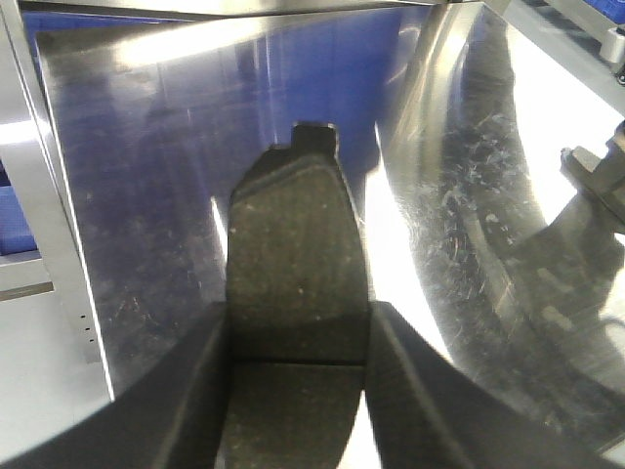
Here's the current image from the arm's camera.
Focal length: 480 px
Of the two, the shiny steel table at pixel (146, 195) and the point at (356, 135), which is closest to the camera?
=> shiny steel table at pixel (146, 195)
Of the two, the point at (35, 177) and the point at (596, 339), which is closest to the camera?
=> point at (596, 339)
Of the two, the point at (20, 129) and the point at (189, 447), which is closest to the camera?
=> point at (189, 447)
What's the depth of the point at (293, 435) in this frame (mm)? Leave out the unit.
=> 118
Estimate the camera's range to the point at (229, 387). (Unit: mm) Leave out the unit.
=> 114
